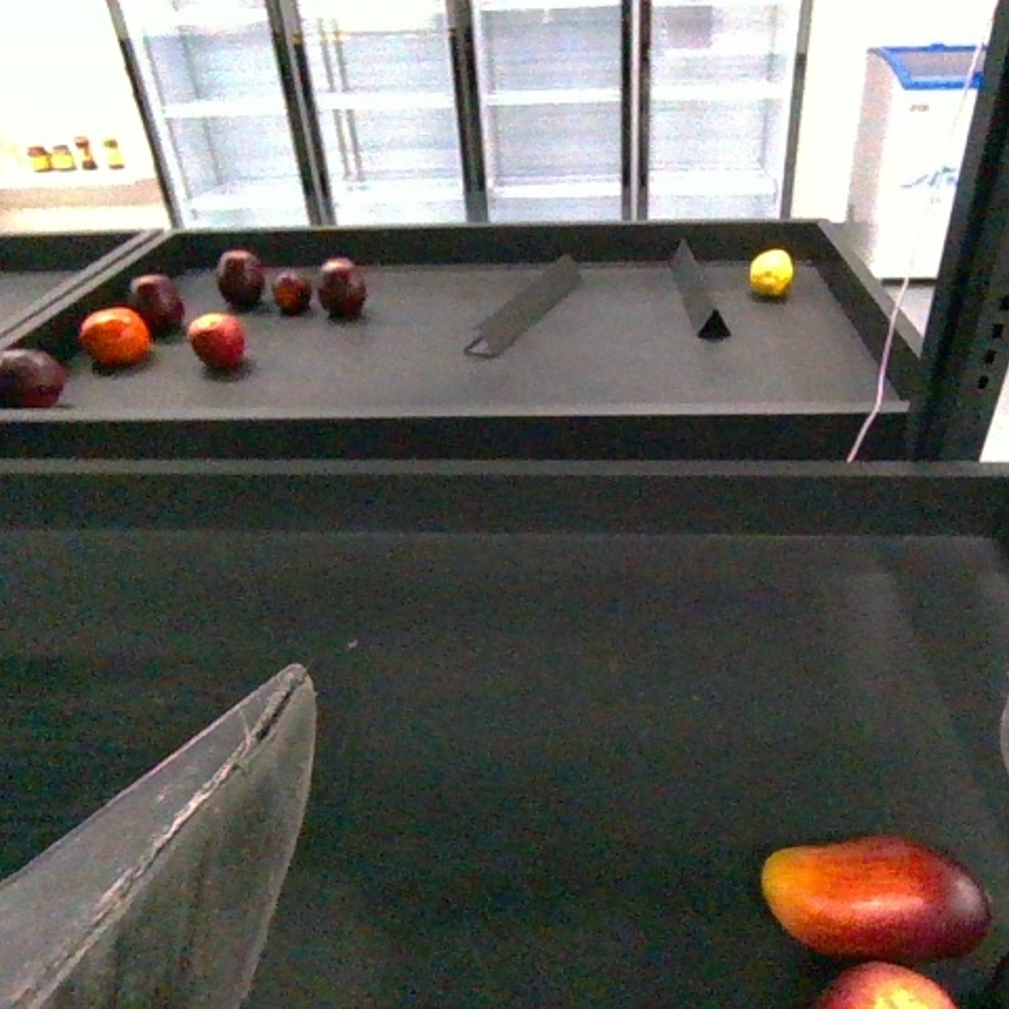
Question: A list of the two items meant to run from right to left was accidentally written left to right. Which item heads that mistaken list, the lemon or the apple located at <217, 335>?
Answer: the apple

Question: When painting this scene from back to front, would the oblong fruit located at <871, 898> be painted before the apple?
Answer: no

Question: If the lemon swapped spots with whatever lies at the centre of the frame, would the lemon head left or right?
Answer: left

Question: Coming at the apple from the side opposite the oblong fruit located at <871, 898>: is that the right or left in the camera image?
Answer: left

Question: Rotating the picture 90 degrees counterclockwise, which would sit farther left, the oblong fruit located at <871, 898> or the lemon?
Answer: the lemon

Question: In top-left-origin pixel coordinates, would checking whether the y of the oblong fruit located at <871, 898> exceeds the y of the apple return true?
Answer: yes

